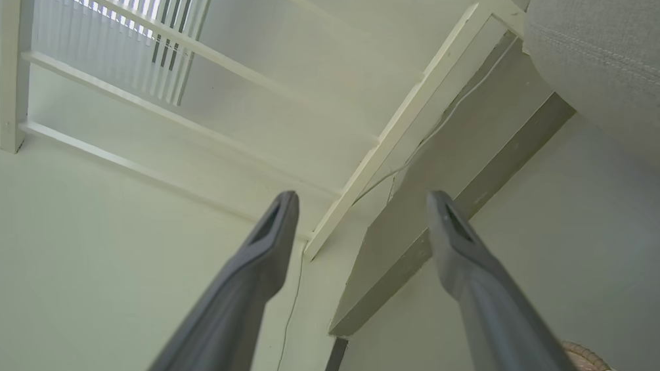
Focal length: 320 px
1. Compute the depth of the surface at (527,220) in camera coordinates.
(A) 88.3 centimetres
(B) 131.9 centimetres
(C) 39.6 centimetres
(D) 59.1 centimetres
D
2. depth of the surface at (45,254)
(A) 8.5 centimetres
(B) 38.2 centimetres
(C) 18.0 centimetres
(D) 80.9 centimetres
D
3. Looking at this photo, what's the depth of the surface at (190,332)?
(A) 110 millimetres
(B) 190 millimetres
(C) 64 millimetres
C
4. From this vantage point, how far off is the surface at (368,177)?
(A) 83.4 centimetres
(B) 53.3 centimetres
A
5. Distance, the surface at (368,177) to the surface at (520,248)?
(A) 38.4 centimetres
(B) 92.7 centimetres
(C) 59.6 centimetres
A
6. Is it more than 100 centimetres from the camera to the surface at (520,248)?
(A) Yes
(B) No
B
